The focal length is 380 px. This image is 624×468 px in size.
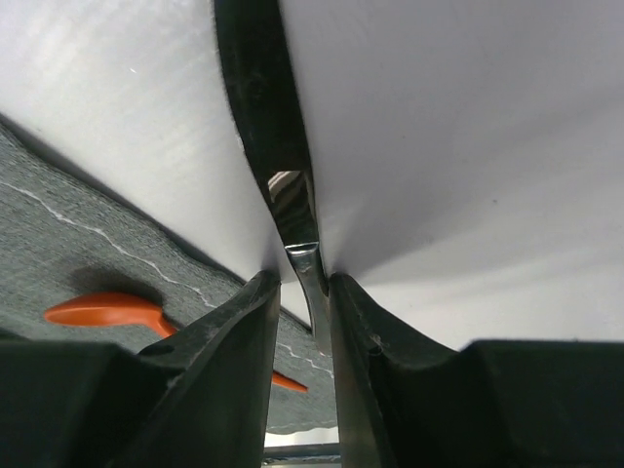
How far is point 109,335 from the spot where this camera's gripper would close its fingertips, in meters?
0.124

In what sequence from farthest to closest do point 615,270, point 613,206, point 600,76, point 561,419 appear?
point 615,270 → point 613,206 → point 600,76 → point 561,419

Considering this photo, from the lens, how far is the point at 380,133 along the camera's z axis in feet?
0.303

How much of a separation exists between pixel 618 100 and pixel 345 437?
99mm

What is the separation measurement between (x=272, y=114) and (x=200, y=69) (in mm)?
18

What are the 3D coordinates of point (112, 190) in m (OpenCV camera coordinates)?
(-0.059, -0.012, 0.114)

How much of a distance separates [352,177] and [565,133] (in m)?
0.052

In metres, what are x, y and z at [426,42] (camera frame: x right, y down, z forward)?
(0.023, -0.037, 0.075)

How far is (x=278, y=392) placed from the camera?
26.9 centimetres

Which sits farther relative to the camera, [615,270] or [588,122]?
[615,270]

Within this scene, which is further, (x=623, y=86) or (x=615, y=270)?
(x=615, y=270)

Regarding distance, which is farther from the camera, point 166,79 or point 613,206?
point 613,206

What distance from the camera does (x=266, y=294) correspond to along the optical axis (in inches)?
4.47

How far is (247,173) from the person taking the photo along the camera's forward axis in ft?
0.345

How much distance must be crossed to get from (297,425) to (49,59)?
1.167 feet

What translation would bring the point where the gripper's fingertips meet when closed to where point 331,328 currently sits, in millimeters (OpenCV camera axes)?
(11, 19, 0)

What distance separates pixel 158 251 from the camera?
0.132 metres

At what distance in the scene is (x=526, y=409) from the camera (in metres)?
0.029

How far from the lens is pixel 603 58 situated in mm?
75

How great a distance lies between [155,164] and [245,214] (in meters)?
0.030

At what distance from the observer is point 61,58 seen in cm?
8.1

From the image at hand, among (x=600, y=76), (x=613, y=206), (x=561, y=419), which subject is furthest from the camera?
(x=613, y=206)

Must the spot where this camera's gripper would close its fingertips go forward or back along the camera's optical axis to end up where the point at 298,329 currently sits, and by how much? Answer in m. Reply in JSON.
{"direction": "forward", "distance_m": 0.032}

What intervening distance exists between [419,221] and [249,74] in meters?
0.067

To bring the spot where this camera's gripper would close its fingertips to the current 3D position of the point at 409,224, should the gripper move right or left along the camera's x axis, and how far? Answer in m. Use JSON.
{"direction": "right", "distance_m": 0.034}

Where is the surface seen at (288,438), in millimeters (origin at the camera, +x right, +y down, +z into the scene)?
(-24, 229, 420)

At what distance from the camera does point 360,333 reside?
0.084 m
